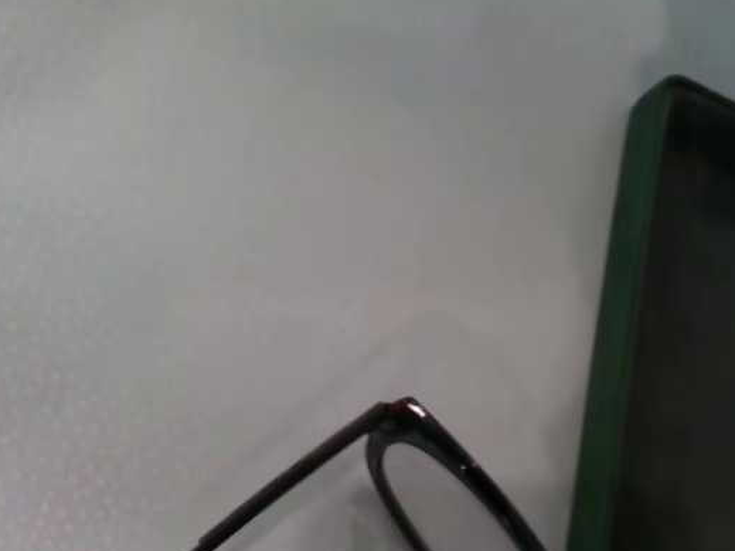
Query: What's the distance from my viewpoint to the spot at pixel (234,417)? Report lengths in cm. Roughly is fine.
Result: 19 centimetres
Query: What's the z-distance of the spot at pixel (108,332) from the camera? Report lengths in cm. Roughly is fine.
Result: 19 centimetres
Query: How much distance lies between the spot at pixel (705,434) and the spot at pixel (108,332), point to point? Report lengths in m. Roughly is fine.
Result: 0.16 metres
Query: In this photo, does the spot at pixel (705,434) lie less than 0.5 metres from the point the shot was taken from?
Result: yes
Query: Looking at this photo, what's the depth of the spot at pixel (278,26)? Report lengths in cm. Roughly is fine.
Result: 22 centimetres
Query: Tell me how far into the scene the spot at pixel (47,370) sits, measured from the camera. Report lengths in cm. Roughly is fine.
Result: 18 centimetres
